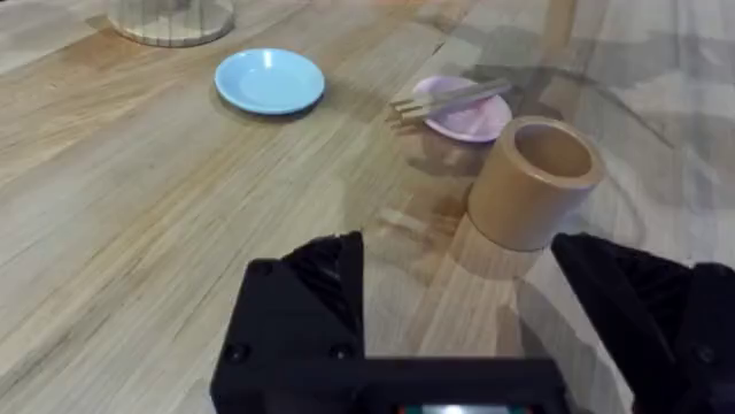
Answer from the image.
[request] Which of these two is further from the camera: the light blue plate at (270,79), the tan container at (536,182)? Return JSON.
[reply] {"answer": "light blue plate"}
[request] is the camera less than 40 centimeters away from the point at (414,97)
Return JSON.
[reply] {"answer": true}
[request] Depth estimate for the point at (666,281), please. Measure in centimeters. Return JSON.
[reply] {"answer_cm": 16.3}
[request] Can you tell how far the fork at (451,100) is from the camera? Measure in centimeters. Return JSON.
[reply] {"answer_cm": 31.9}
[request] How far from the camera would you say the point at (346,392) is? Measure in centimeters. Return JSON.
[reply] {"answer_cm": 9.7}
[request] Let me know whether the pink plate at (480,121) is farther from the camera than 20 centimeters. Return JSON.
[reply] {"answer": true}
